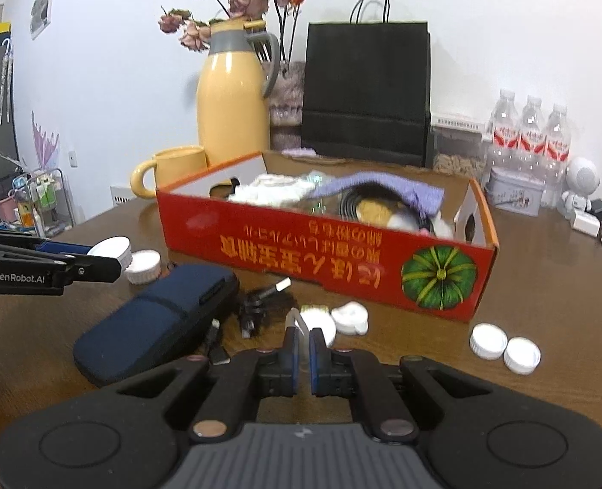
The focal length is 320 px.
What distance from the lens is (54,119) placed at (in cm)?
128.3

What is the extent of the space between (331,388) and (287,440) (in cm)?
3.7

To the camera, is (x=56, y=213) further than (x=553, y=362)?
Yes

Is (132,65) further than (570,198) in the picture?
Yes

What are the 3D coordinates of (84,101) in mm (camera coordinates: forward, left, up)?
(1106, 989, 667)

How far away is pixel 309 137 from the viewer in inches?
25.69

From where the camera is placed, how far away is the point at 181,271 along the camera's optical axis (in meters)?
0.252

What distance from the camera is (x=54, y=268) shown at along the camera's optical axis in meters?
0.134

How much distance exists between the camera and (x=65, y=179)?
141.5cm

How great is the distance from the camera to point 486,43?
49.0cm

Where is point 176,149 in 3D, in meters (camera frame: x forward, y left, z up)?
(0.552, 0.233, 0.179)

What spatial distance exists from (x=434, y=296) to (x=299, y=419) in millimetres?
142

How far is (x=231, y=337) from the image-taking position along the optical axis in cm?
22.3

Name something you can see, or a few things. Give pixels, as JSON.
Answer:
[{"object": "thin translucent plastic strip", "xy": [296, 319]}]

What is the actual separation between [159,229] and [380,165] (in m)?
0.316

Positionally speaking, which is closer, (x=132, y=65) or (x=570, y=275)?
(x=570, y=275)

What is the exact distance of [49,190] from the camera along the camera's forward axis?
129.7 centimetres

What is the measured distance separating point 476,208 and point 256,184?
253mm
